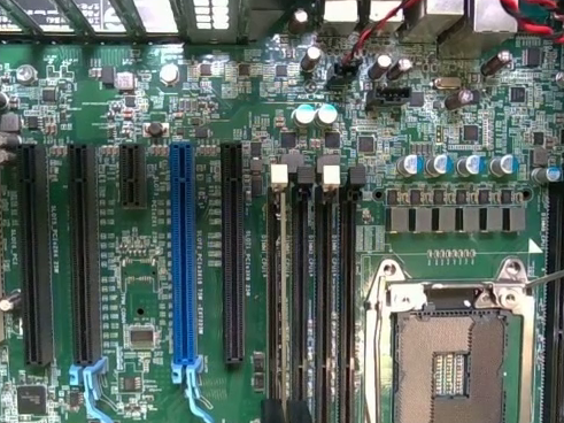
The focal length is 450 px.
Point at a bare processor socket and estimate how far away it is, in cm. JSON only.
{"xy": [449, 374], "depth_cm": 20.2}
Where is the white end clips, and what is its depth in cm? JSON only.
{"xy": [280, 172], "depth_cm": 18.0}
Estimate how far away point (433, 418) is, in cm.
20.2
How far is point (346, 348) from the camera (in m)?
0.199
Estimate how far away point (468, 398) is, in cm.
20.3
